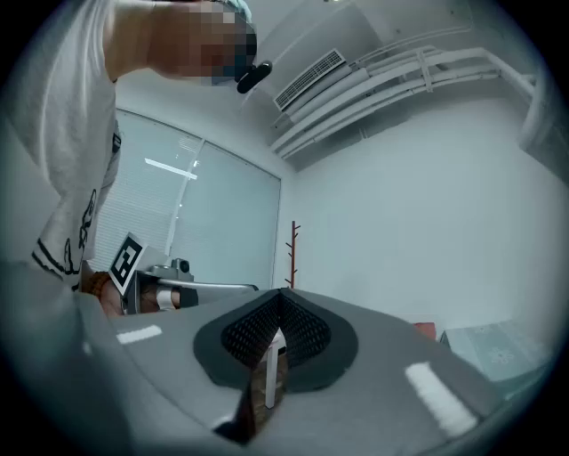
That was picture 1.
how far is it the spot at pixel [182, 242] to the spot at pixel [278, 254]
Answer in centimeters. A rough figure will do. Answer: 118 centimeters
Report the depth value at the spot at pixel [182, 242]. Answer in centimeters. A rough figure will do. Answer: 107 centimeters
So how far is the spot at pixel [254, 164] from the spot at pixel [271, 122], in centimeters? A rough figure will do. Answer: 104 centimeters
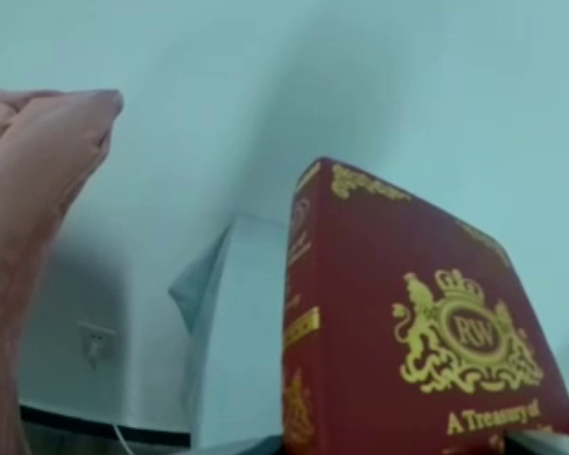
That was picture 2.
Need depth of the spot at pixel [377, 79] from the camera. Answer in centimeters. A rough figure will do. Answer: 47 centimeters
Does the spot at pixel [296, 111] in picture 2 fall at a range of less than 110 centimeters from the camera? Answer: Yes
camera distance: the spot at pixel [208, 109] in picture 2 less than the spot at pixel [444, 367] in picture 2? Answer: No
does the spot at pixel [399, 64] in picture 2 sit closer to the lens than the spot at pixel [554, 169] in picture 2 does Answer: Yes
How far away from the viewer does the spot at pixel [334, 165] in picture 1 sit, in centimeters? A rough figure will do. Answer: 173 centimeters
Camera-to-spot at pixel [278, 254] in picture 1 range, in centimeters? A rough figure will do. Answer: 183 centimeters
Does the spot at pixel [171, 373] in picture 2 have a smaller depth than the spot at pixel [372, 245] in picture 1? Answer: Yes
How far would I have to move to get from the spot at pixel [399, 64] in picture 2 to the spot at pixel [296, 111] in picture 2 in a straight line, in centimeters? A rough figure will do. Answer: 20 centimeters
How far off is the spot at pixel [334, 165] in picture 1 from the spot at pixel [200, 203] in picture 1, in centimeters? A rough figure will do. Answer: 175 centimeters
